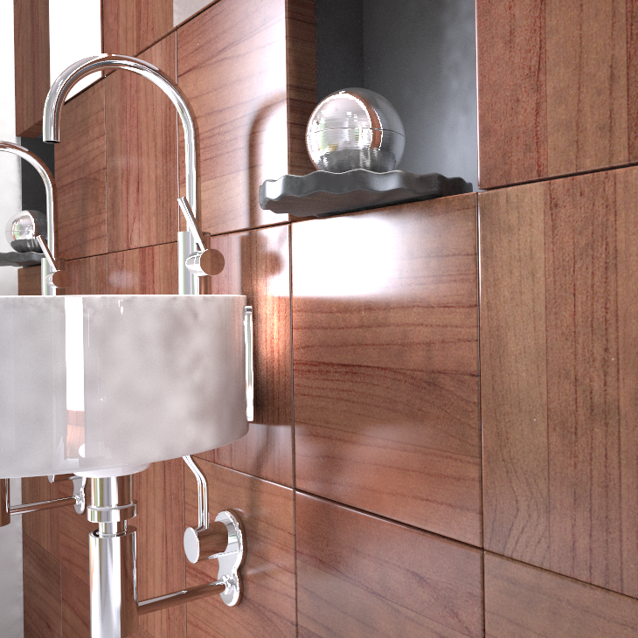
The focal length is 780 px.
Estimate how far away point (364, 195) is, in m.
0.801
